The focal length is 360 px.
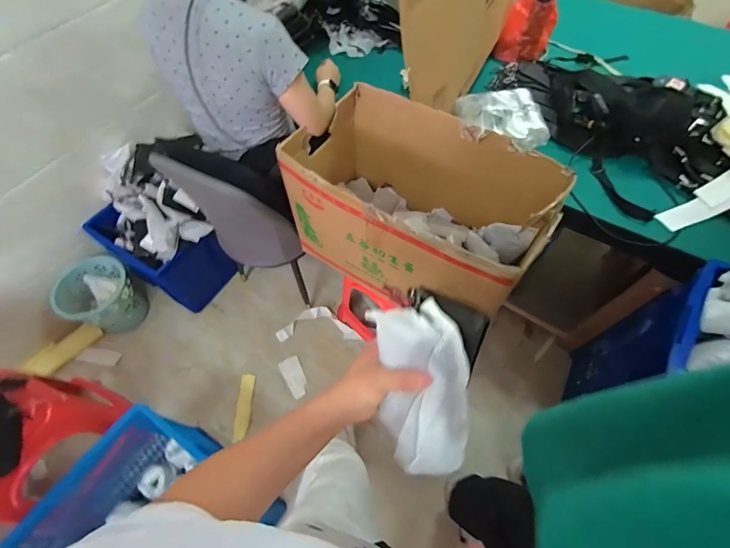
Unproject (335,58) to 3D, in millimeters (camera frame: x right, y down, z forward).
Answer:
(-111, -804, 1341)

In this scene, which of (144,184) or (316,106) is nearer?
(316,106)

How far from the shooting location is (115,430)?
0.983m

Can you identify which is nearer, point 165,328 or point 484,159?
point 484,159

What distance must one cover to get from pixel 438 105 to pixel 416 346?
34.00 inches

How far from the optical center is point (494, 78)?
123.1 cm

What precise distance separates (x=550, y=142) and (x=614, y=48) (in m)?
1.302

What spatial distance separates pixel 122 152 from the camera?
4.246 ft

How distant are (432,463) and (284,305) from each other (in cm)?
126.2

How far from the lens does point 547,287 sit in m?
1.945

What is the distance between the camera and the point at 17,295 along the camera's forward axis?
4.175 feet

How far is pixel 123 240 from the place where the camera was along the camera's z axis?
1337 millimetres

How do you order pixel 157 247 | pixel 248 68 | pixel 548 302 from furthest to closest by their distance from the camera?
pixel 548 302
pixel 157 247
pixel 248 68

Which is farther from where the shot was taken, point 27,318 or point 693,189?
point 27,318

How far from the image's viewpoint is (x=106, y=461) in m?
0.979

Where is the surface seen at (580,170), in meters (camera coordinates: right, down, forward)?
(0.614, -0.293, 1.019)

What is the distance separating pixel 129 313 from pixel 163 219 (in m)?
0.464

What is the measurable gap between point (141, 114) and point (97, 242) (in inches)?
20.53

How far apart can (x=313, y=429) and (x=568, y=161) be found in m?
1.044

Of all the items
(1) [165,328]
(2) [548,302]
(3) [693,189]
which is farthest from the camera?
(2) [548,302]

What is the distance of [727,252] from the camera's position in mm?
872

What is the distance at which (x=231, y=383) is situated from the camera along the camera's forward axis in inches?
54.66

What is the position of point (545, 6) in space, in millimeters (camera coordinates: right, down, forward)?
(570, -841, 1129)
